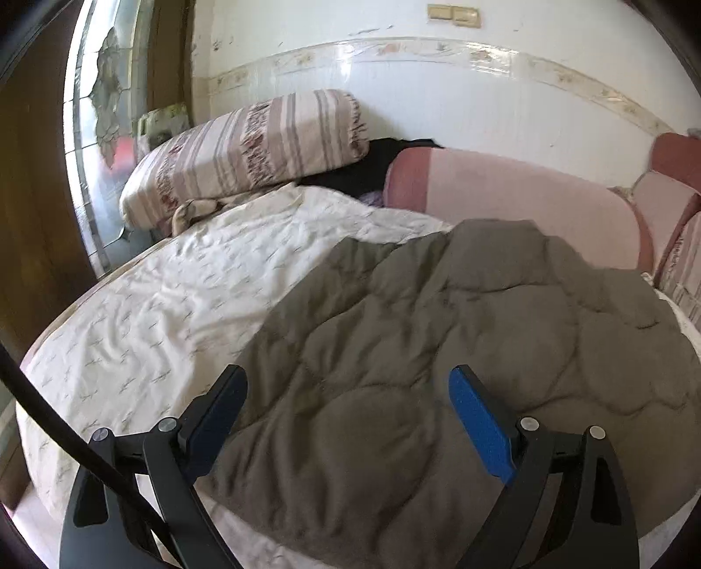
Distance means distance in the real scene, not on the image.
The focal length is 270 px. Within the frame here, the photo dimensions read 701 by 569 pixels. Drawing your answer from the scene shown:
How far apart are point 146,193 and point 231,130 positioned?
0.30 meters

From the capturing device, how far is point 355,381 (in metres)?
0.14

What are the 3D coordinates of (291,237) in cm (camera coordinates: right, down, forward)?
(-11.4, -11.1, 51.6)

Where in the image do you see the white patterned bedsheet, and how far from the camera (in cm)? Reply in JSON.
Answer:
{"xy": [166, 306], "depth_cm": 32.7}

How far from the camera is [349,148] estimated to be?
1.898 ft

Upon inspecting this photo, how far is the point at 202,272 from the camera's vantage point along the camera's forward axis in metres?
0.41

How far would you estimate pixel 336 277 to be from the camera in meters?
0.23

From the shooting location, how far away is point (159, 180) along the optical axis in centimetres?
55.5

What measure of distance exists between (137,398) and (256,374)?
17.0cm

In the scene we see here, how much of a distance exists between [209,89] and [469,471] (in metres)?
1.39

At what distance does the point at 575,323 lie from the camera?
0.14 meters

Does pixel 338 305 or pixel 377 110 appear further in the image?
pixel 377 110

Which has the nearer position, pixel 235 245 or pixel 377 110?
pixel 235 245

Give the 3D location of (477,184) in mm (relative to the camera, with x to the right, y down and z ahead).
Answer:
(283, -240, 513)

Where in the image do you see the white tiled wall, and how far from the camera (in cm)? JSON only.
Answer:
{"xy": [438, 109], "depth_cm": 66.1}

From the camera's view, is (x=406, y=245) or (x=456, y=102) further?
(x=456, y=102)

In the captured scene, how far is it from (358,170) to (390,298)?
0.54 m

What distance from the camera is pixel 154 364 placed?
0.23 meters

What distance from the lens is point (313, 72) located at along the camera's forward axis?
0.70 meters
